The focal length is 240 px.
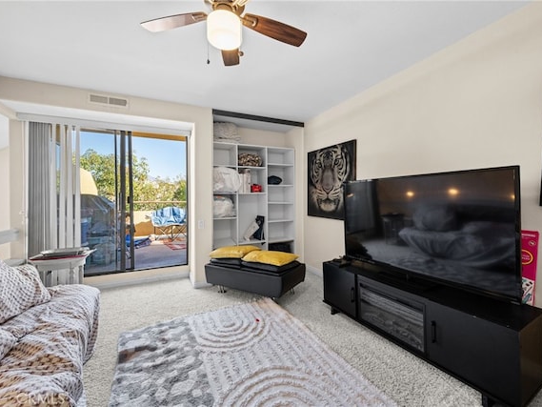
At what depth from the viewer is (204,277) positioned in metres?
3.45

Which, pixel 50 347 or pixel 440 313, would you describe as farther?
pixel 440 313

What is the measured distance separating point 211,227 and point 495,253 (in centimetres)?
303

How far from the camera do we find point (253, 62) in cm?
230

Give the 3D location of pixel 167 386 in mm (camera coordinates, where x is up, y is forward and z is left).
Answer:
(-1184, 1603, 668)

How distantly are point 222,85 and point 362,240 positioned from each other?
2273 mm

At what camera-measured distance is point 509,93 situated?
169 centimetres

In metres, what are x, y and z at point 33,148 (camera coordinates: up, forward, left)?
(0.67, 3.08, 2.89)

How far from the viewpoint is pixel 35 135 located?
309 cm

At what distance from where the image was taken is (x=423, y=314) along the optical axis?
1.72 meters

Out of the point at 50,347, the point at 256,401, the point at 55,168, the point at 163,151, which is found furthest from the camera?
the point at 163,151

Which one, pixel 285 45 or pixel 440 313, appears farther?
pixel 285 45

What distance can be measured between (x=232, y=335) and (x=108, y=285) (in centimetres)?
226

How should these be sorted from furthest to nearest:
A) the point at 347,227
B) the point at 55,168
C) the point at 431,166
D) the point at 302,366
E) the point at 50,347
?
the point at 55,168, the point at 347,227, the point at 431,166, the point at 302,366, the point at 50,347

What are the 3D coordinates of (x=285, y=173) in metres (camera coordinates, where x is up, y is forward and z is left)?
(0.54, 4.49, -0.27)

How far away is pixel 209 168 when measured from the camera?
11.3ft

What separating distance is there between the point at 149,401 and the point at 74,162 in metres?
3.08

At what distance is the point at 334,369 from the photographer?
67.5 inches

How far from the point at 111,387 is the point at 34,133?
313 centimetres

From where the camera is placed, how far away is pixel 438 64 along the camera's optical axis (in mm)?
2117

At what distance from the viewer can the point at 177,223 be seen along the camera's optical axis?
4.59 metres

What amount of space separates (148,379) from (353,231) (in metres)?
2.10

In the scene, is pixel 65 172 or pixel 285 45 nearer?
pixel 285 45
